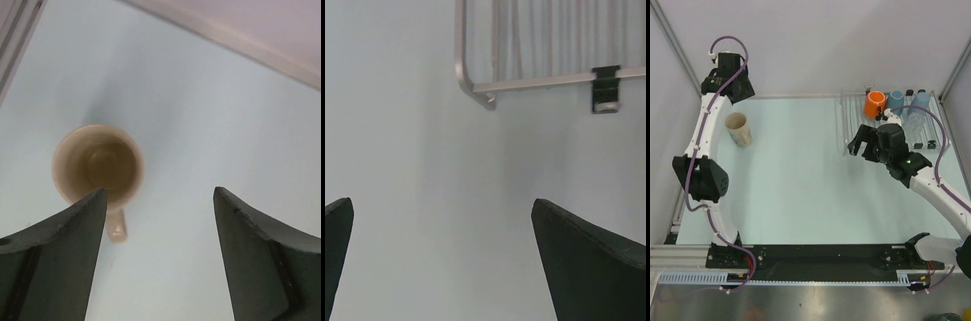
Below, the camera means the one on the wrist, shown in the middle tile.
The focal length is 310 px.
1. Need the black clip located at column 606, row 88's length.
about 3.5 cm
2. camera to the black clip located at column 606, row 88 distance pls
about 23.3 cm
